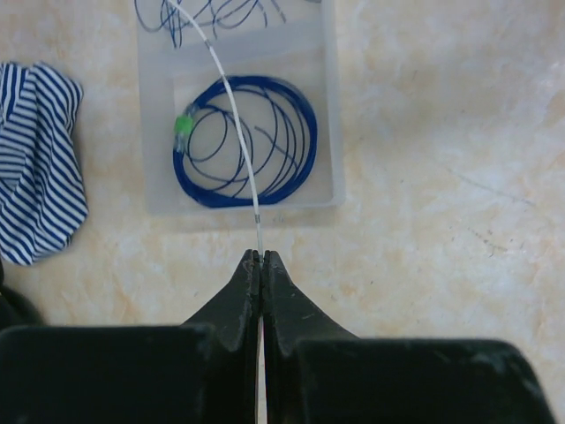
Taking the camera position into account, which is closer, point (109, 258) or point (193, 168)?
point (193, 168)

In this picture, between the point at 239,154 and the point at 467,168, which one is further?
the point at 239,154

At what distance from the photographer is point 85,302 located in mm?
429

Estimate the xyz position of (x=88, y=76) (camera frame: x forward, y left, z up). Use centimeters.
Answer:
(42.5, 22.3, 15.6)

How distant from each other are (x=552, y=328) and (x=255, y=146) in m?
0.282

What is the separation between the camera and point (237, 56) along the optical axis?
1.202 ft

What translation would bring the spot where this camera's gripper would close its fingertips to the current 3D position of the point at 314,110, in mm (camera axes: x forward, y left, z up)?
(196, -36, 110)

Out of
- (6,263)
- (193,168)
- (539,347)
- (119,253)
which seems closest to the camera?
(539,347)

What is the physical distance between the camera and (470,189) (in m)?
0.313

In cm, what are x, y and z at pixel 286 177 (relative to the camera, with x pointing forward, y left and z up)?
(35.3, -0.3, 3.1)

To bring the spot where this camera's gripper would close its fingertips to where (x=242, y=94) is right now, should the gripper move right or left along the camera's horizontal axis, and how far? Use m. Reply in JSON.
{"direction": "left", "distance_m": 0.031}

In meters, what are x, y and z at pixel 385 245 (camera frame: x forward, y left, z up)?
(0.332, -0.088, -0.028)

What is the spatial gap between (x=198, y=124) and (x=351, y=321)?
0.238 metres

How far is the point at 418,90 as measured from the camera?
32.3cm

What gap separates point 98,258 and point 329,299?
26.5cm

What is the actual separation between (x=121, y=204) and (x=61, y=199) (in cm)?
6.4

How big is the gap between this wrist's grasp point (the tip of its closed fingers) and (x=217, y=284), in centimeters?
24.3

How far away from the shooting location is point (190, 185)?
1.221 ft

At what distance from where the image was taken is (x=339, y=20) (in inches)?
13.44

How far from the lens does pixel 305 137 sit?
347 mm

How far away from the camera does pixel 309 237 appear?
1.153ft

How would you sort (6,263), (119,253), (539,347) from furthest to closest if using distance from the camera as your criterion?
1. (6,263)
2. (119,253)
3. (539,347)

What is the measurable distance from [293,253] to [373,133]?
129mm

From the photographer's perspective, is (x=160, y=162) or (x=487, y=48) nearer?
(x=487, y=48)

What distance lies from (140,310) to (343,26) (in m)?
0.349

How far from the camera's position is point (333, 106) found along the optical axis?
0.342 m

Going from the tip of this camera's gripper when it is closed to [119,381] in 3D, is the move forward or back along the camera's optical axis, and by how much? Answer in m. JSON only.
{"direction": "back", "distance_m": 0.119}
